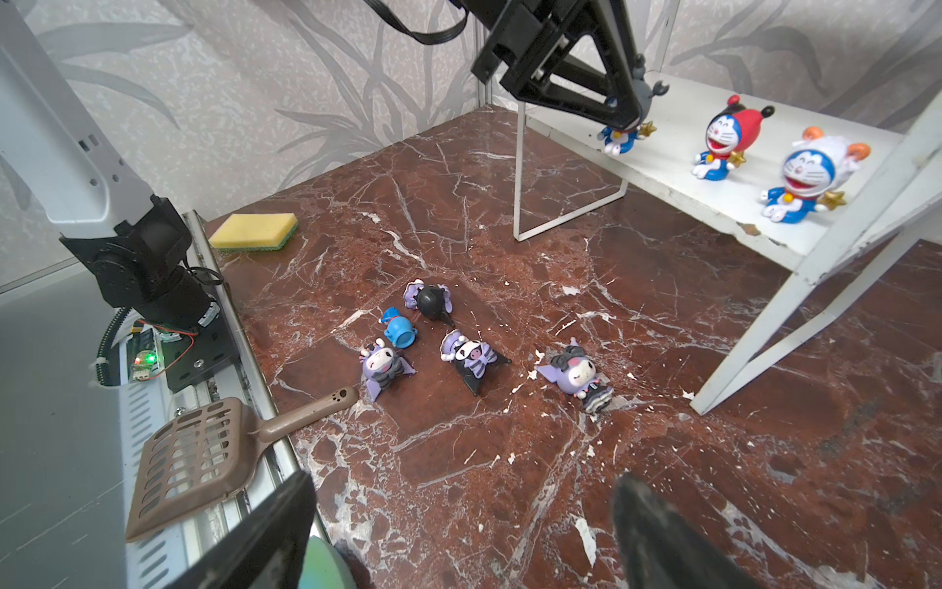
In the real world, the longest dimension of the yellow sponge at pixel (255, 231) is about 5.1 inches.
